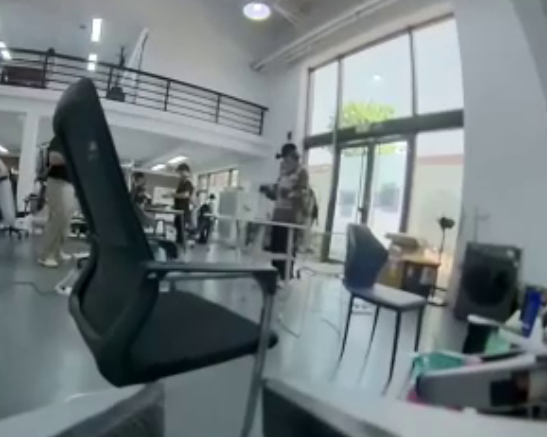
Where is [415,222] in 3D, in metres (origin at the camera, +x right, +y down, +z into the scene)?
(2.140, 0.035, 4.304)

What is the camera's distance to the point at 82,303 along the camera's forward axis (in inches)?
25.07

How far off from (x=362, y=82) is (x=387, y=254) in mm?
4303

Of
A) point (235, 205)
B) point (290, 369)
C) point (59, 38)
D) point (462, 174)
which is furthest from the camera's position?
point (59, 38)

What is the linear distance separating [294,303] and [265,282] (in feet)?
6.53

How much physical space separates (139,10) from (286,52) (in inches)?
120.20

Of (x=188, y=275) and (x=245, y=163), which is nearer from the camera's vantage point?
(x=188, y=275)

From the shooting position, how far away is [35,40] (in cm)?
432.3

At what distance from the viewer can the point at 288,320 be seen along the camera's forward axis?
2066mm

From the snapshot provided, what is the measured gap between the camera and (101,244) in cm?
62.8

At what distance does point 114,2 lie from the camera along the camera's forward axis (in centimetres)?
425.6

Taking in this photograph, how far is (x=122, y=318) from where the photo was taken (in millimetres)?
465

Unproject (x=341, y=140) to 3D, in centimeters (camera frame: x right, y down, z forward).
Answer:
(128.9, -143.9, 541.1)

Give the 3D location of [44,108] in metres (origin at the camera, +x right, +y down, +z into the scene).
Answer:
(-3.689, -1.969, 3.661)

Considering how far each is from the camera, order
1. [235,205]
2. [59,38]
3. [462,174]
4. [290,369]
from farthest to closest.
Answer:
[59,38] > [462,174] > [235,205] > [290,369]

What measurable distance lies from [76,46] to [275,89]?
4563 millimetres

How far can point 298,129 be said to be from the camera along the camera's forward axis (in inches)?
232.16

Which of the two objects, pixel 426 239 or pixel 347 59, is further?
pixel 347 59

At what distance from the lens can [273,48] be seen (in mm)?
6259

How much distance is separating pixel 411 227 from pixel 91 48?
7.12 metres

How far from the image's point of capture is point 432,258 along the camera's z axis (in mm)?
3762

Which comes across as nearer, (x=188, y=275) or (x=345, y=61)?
(x=188, y=275)

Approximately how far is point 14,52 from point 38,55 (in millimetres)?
513
